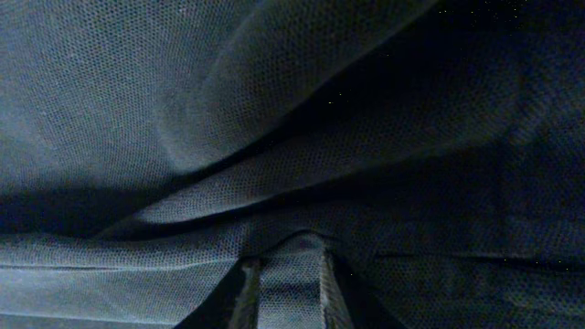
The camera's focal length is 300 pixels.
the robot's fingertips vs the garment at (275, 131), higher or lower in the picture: lower
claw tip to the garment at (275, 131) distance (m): 0.046
